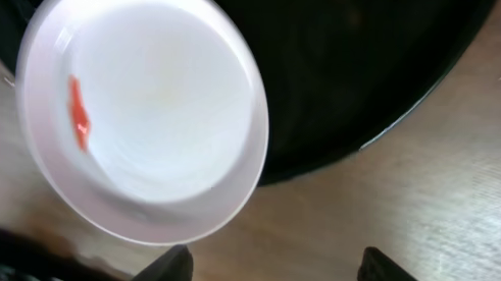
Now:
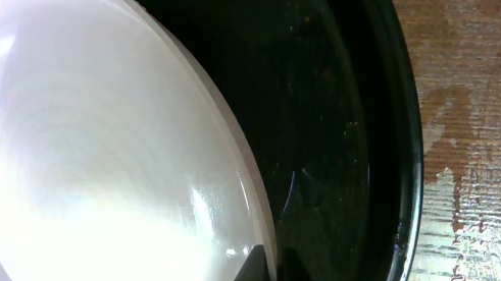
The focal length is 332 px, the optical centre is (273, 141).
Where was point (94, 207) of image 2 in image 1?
out of view
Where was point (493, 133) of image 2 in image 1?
out of view
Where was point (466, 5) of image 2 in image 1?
out of view
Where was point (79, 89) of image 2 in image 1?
out of view
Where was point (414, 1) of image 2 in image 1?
out of view
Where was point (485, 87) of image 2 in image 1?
out of view
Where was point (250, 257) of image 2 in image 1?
on the gripper
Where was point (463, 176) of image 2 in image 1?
out of view
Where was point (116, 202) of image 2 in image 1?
out of view
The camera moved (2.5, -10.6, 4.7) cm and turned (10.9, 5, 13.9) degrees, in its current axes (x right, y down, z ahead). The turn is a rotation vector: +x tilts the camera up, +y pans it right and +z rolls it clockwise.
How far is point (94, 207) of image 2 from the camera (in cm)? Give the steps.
Same point in image 1: out of view, so can't triangulate
Depth ≈ 13.7 cm
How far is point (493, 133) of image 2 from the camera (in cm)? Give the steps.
Same point in image 1: out of view, so can't triangulate
Depth ≈ 13.4 cm
